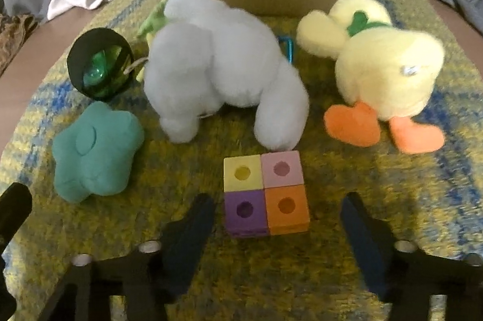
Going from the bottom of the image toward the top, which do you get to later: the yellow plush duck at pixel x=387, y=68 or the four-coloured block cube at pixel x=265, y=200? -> the yellow plush duck
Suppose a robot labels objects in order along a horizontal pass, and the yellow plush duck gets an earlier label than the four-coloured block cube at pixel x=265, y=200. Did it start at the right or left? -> right
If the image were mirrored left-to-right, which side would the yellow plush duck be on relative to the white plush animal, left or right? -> left
